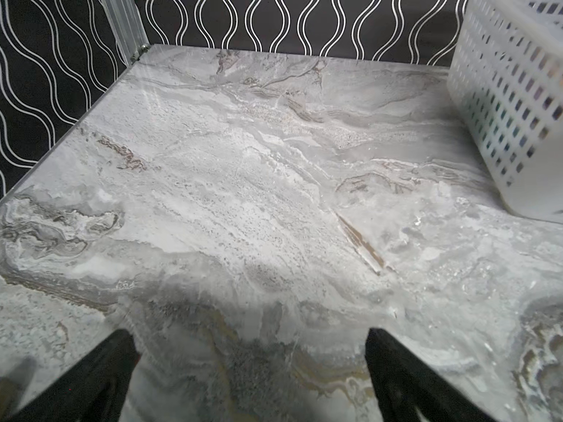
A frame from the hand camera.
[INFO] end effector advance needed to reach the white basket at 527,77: 0.126 m
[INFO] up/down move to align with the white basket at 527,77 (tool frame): 0.087 m up
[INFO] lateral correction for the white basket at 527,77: right
